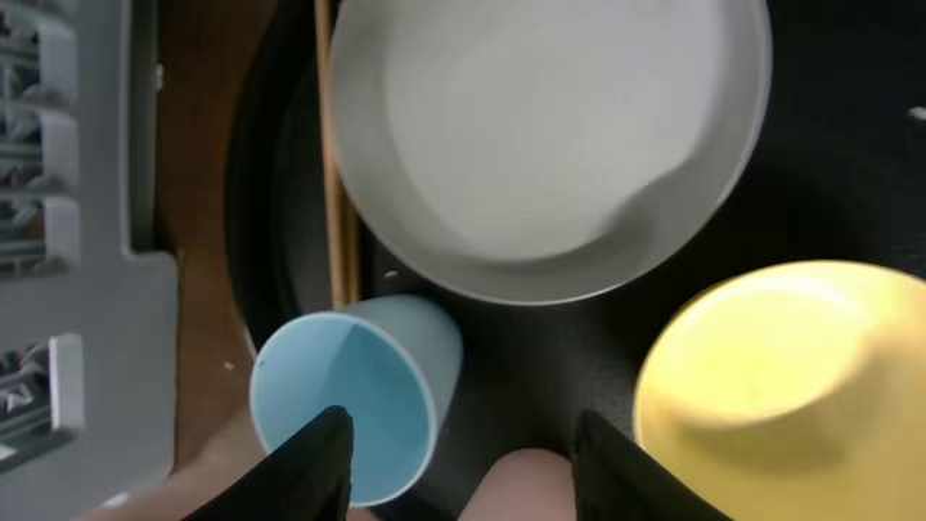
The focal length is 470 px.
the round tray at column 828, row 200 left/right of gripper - right
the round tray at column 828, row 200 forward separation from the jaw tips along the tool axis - 0.12 m
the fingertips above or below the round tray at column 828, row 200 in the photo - below
